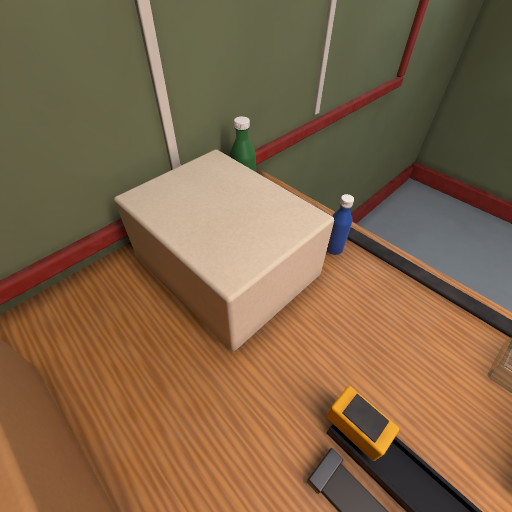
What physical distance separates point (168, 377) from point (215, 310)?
16.1cm

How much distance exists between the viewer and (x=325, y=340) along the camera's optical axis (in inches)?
25.35

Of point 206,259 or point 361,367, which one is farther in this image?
point 361,367

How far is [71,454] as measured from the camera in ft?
1.467

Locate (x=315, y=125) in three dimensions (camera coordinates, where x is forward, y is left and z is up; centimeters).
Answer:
(110.6, -20.5, 45.0)

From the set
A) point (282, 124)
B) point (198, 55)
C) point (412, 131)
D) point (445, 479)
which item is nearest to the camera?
point (445, 479)

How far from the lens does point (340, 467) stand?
490 mm

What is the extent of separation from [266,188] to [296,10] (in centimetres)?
49.4

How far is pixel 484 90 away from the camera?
71.39 inches

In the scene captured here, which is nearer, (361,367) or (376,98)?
(361,367)

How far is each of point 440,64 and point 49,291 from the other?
6.633 feet

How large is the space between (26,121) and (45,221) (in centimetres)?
19.3

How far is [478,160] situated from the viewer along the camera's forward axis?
201.9cm

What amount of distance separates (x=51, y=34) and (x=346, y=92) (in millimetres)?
971

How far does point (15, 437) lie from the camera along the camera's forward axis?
0.324m

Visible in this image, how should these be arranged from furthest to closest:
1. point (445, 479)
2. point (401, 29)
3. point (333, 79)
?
point (401, 29), point (333, 79), point (445, 479)

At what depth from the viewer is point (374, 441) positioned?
45.2cm

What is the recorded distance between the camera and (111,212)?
73.5 centimetres

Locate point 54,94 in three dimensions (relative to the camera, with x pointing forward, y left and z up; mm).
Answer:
(535, 336, 269)

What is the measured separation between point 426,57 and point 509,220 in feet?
3.911

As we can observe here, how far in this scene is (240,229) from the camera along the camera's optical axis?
0.596 metres

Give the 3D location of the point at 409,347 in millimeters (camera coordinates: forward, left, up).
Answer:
(636, -304, -181)

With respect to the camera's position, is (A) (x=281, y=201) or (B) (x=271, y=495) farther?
(A) (x=281, y=201)
